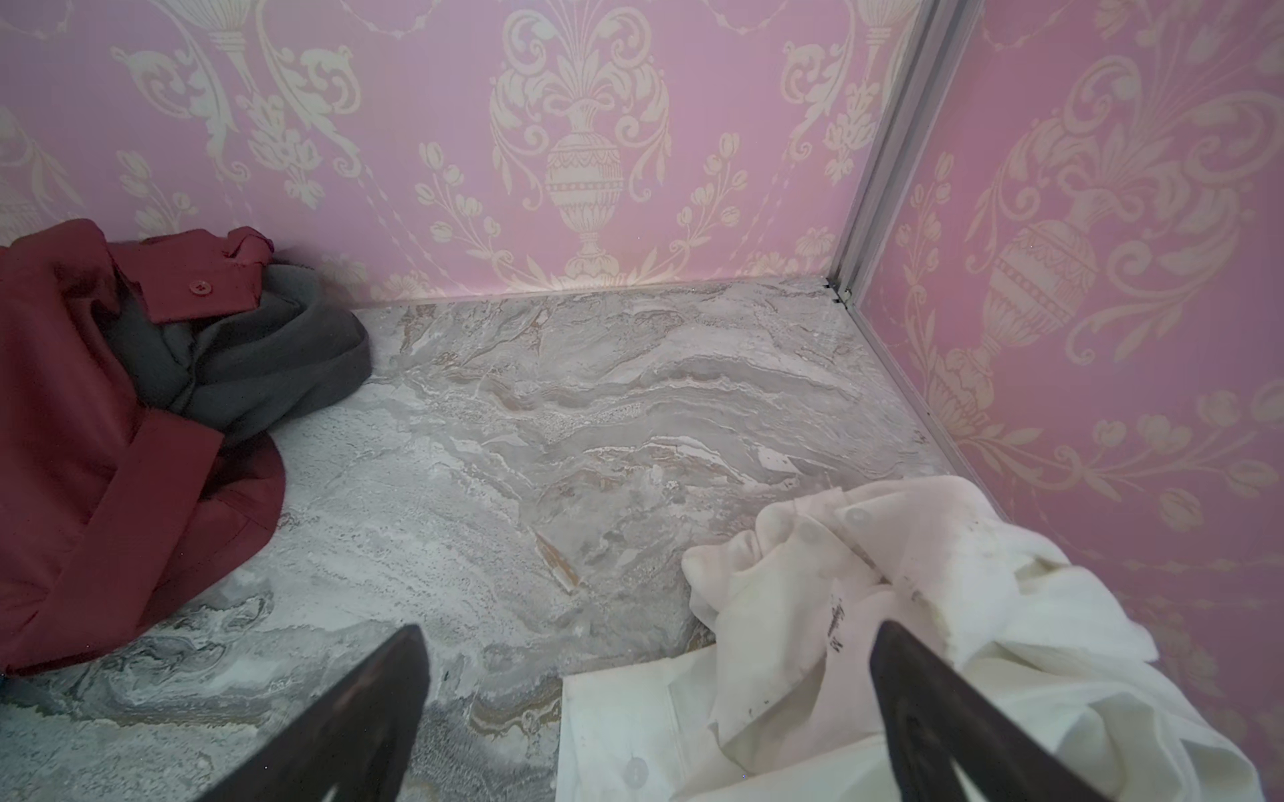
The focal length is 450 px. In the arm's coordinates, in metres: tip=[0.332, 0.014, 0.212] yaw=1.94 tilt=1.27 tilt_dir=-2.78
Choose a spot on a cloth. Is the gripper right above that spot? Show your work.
Cloth: at (746, 720)
Spot straight below the gripper: (638, 792)
Error right in the image ≈ 0.051 m
Error up in the image ≈ 0.018 m
Image right, in the arm's axes = (cos(yaw), sin(yaw)) = (cos(1.94), sin(1.94)) = (-0.361, 0.933)
Image up, in the arm's axes = (-sin(yaw), cos(yaw)) = (-0.933, -0.361)
Move = error right · image right + error up · image up = 0.051 · (-0.361, 0.933) + 0.018 · (-0.933, -0.361) = (-0.035, 0.041) m
Target = tip + move = (0.332, 0.014) + (-0.035, 0.041) = (0.297, 0.055) m
Distance to move = √((-0.035)² + 0.041²) = 0.054 m
Lined up (within 0.02 m)? 0.054 ≥ 0.02, so no
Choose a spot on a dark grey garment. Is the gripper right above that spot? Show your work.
Dark grey garment: at (251, 369)
Spot straight below the gripper: (638, 792)
Error right in the image ≈ -0.298 m
Error up in the image ≈ 0.231 m
Image right, in the arm's axes = (cos(yaw), sin(yaw)) = (cos(1.94), sin(1.94)) = (-0.361, 0.933)
Image up, in the arm's axes = (-sin(yaw), cos(yaw)) = (-0.933, -0.361)
Move = error right · image right + error up · image up = -0.298 · (-0.361, 0.933) + 0.231 · (-0.933, -0.361) = (-0.108, -0.361) m
Target = tip + move = (0.332, 0.014) + (-0.108, -0.361) = (0.224, -0.347) m
Distance to move = √((-0.108)² + (-0.361)²) = 0.377 m
Lined up (within 0.02 m)? 0.377 ≥ 0.02, so no
